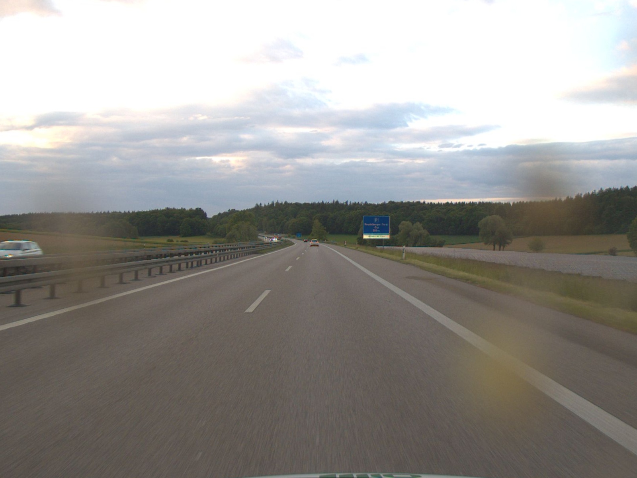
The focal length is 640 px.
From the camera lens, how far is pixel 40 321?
473 inches

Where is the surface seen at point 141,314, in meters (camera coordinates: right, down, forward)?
(-3.62, 1.46, 13.27)

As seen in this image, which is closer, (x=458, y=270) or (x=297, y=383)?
(x=297, y=383)

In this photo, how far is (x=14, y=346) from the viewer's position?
29.8ft

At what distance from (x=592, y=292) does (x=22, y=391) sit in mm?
15186

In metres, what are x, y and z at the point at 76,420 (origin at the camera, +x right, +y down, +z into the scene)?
(-2.03, 1.45, 5.46)

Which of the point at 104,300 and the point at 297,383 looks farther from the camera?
the point at 104,300

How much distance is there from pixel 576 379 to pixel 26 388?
584cm

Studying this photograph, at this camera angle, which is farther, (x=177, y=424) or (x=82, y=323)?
(x=82, y=323)

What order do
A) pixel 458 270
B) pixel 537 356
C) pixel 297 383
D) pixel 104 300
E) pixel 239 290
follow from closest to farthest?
pixel 297 383 < pixel 537 356 < pixel 104 300 < pixel 239 290 < pixel 458 270

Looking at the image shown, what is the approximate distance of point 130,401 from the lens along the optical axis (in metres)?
6.10

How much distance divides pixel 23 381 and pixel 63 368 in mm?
654

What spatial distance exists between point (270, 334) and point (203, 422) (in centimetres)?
482

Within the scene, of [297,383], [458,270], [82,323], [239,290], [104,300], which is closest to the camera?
[297,383]

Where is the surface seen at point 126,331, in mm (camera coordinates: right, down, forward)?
(-3144, 1438, 10630)

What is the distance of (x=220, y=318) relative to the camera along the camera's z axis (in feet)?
40.8

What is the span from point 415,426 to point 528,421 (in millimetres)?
1004

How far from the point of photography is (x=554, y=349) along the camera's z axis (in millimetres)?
8981

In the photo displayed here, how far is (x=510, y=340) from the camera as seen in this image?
31.8ft

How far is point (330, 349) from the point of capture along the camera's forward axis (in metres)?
8.86

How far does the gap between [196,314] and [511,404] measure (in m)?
8.25

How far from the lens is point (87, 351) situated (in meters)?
8.66

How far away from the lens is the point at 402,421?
5.42 metres
